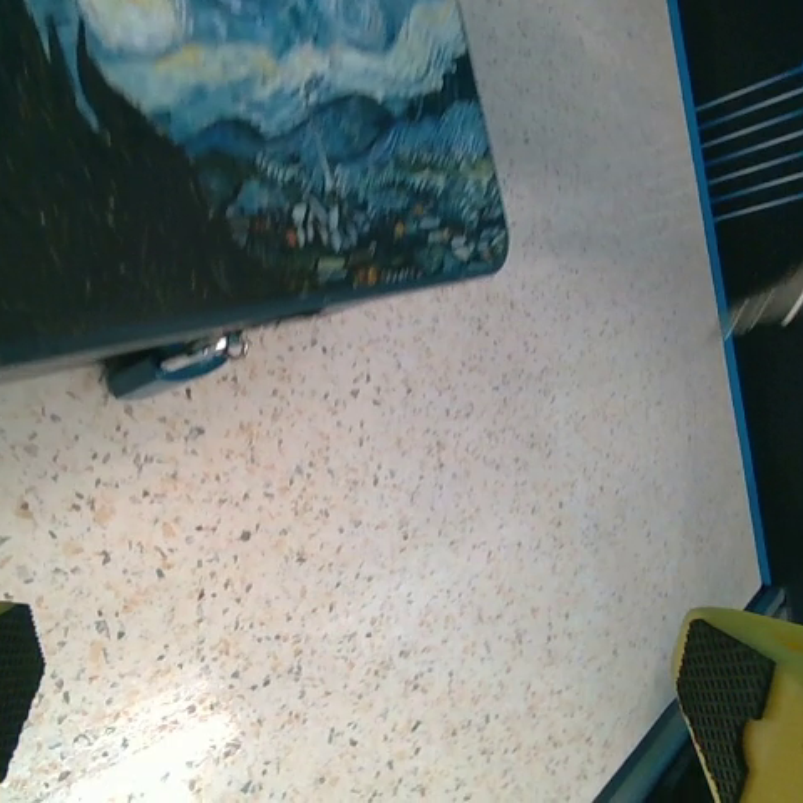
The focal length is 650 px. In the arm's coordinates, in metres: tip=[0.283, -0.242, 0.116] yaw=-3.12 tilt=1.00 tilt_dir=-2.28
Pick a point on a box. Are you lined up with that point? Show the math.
Box: pixel (226, 151)
Going straight down, the gripper lands at: (60, 591)
Gap right in the picture ≈ -0.007 m, ignoring height (the point only appears right of the landing spot because of the viewpoint)
Gap up in the picture ≈ 0.086 m
Picture right, in the arm's axes = (cos(yaw), sin(yaw)) = (cos(-3.12), sin(-3.12)) = (-1.000, -0.022)
Picture up, in the arm's axes = (-sin(yaw), cos(yaw)) = (0.022, -1.000)
Move = gap right × picture right + gap up × picture up = -0.007 × (-1.000, -0.022) + 0.086 × (0.022, -1.000) = (0.009, -0.086) m
New position = tip + move = (0.283, -0.242) + (0.009, -0.086) = (0.292, -0.328) m
Distance to move = √(0.009² + (-0.086)²) = 0.086 m
Lined up (within 0.02 m)? 0.086 ≥ 0.02, so no
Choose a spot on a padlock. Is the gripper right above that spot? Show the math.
Padlock: pixel (179, 358)
Going straight down, the gripper lands at: (60, 591)
Gap right in the picture ≈ 0.010 m
Gap up in the picture ≈ 0.057 m
Picture right, in the arm's axes = (cos(yaw), sin(yaw)) = (cos(-3.12), sin(-3.12)) = (-1.000, -0.022)
Picture up, in the arm's axes = (-sin(yaw), cos(yaw)) = (0.022, -1.000)
Move = gap right × picture right + gap up × picture up = 0.010 × (-1.000, -0.022) + 0.057 × (0.022, -1.000) = (-0.009, -0.057) m
New position = tip + move = (0.283, -0.242) + (-0.009, -0.057) = (0.274, -0.299) m
Distance to move = √((-0.009)² + (-0.057)²) = 0.058 m
Lined up (within 0.02 m)? 0.058 ≥ 0.02, so no
